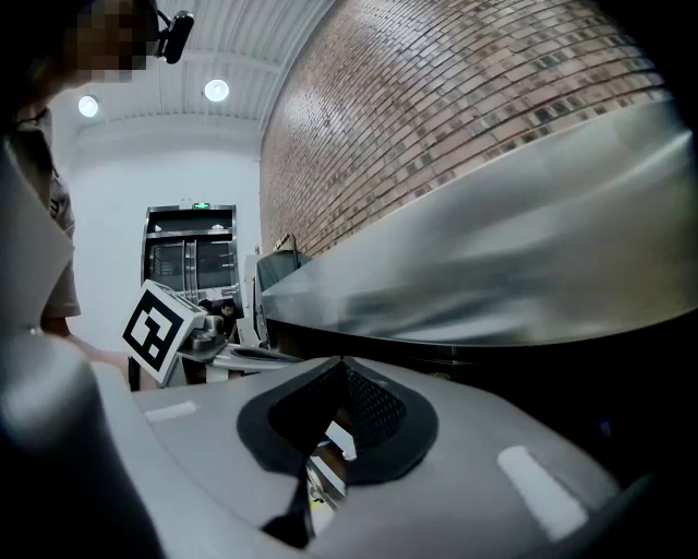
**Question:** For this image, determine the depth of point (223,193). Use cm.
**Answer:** 289 centimetres

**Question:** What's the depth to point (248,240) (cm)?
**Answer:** 314 centimetres

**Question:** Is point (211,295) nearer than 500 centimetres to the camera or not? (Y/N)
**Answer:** Y

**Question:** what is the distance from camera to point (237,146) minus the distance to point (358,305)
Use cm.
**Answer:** 298 centimetres

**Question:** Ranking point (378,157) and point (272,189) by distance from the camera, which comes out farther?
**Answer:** point (272,189)

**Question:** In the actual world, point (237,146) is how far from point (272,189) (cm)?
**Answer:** 263 centimetres

